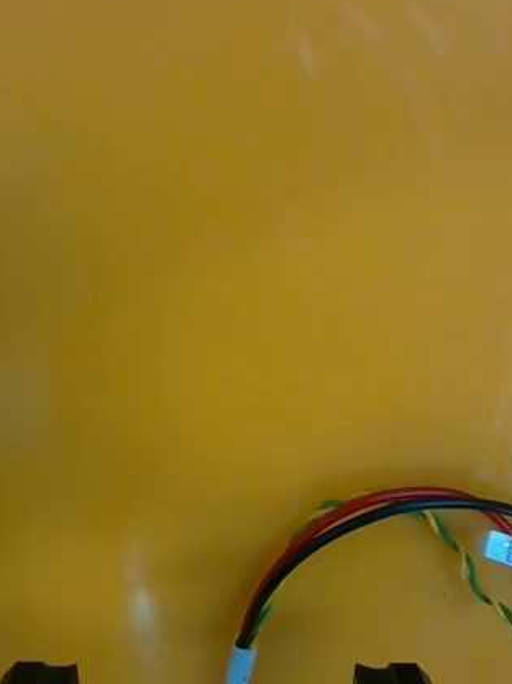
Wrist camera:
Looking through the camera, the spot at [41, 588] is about 0.120 m away.
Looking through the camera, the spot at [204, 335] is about 0.102 m away.
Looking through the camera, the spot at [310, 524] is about 0.115 m away.
